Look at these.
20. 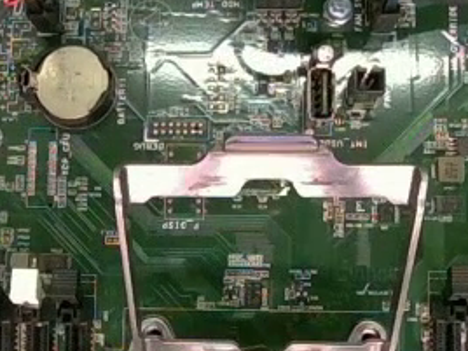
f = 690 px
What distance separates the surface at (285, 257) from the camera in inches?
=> roughly 7.1 inches
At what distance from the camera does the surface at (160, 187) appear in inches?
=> roughly 5.4 inches
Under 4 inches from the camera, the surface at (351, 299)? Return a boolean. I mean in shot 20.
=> false
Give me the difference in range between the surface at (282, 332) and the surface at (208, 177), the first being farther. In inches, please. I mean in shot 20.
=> roughly 1.6 inches
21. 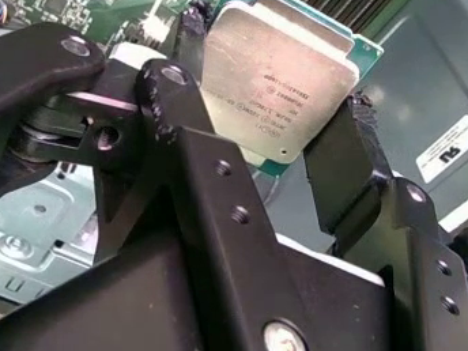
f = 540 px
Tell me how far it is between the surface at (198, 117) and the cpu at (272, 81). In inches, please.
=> roughly 1.9 inches
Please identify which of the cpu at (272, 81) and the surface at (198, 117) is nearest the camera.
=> the surface at (198, 117)
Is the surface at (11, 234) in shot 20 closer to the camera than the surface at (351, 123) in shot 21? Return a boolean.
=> false
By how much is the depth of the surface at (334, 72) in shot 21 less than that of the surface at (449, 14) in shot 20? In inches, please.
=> 1.9 inches
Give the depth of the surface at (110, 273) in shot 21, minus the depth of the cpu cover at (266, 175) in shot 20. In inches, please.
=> -2.4 inches
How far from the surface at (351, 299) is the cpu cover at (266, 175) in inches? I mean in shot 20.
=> roughly 2.4 inches
